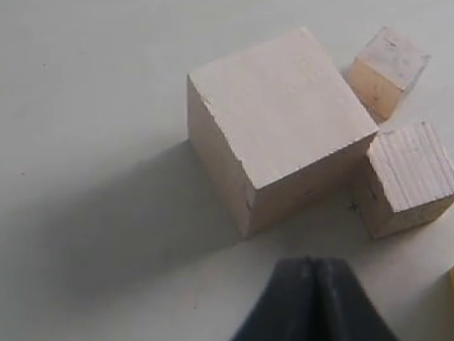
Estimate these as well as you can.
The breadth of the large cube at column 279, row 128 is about one hundred one millimetres.
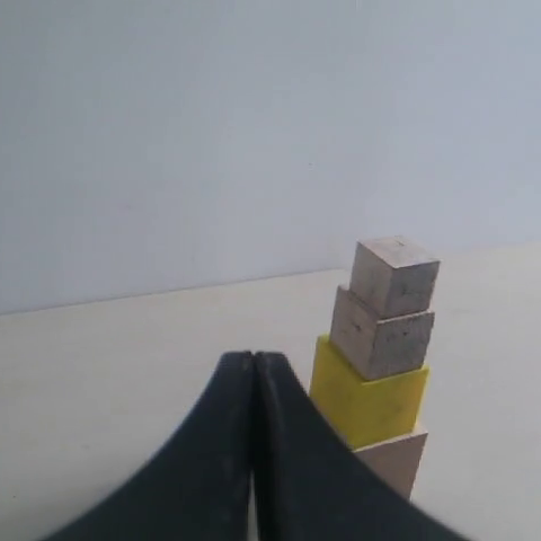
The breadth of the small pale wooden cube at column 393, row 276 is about fifty-three millimetres.
